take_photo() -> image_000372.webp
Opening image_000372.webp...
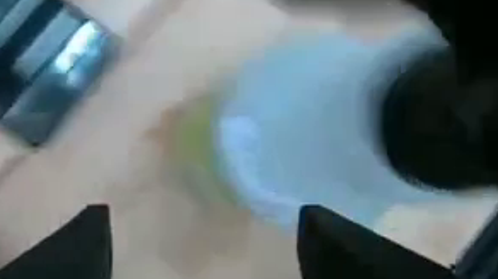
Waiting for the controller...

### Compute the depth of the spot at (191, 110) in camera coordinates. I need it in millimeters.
346 mm

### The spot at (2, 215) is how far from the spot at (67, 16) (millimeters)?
122 mm

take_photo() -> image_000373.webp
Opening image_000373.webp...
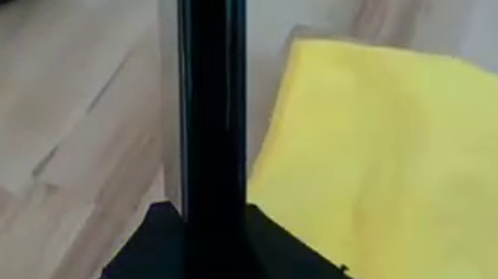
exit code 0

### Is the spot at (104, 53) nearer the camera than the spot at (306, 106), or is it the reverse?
the spot at (306, 106)

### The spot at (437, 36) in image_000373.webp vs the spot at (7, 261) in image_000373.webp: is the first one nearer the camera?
no

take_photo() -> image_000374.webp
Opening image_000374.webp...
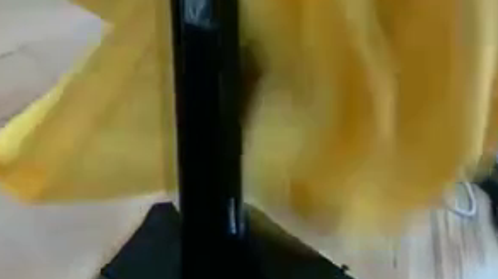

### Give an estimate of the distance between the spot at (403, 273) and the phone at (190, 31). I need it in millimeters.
445 mm

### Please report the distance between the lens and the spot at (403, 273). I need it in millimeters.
490 mm

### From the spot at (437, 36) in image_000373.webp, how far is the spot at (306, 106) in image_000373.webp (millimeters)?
107 mm

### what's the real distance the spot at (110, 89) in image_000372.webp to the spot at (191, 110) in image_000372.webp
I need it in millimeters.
53 mm

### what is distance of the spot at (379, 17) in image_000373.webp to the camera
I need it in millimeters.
358 mm

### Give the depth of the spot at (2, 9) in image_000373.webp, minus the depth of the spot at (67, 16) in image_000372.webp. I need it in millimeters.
60 mm

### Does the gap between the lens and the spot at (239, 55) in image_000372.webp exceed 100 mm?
yes

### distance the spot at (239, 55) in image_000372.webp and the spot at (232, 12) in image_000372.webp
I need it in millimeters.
27 mm

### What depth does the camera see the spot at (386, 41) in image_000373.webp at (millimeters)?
345 mm

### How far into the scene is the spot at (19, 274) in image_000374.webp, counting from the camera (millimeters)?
240 mm

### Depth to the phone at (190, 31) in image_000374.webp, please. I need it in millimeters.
86 mm

